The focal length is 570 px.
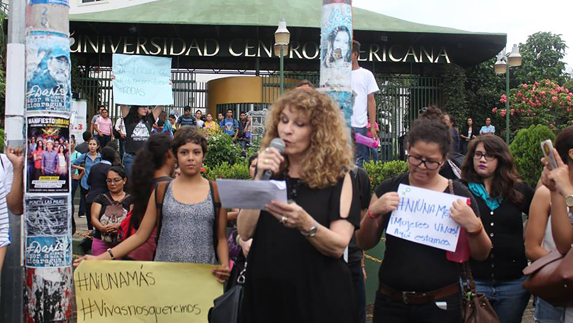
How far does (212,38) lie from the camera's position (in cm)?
2234

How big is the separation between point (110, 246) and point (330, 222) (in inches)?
143

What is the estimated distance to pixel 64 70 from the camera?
4816 millimetres

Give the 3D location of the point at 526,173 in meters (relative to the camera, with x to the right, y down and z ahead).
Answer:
(4.56, 0.22, 10.91)

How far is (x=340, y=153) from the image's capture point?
2746mm

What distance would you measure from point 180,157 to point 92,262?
98cm

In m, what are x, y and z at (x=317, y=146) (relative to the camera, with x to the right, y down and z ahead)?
(0.15, -0.07, 2.74)

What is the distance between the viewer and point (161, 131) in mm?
12023

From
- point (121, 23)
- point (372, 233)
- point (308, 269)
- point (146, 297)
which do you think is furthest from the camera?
point (121, 23)

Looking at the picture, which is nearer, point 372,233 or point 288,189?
point 288,189

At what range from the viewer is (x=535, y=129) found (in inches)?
444

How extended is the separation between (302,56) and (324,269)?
20278 mm

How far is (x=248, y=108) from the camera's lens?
2195 centimetres

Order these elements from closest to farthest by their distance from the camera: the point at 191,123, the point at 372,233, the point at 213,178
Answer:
the point at 372,233, the point at 213,178, the point at 191,123

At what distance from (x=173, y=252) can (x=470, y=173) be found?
7.33ft

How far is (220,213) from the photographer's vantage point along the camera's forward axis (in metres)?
4.15

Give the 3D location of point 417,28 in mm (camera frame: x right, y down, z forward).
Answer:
(5017, -5074, 21984)

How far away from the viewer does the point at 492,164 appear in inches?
162

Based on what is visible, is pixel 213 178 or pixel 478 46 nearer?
pixel 213 178

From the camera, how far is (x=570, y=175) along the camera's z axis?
3.68 metres

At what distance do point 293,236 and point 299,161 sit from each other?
14.7 inches

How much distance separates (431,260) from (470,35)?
63.3ft

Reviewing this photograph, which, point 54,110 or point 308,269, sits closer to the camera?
point 308,269
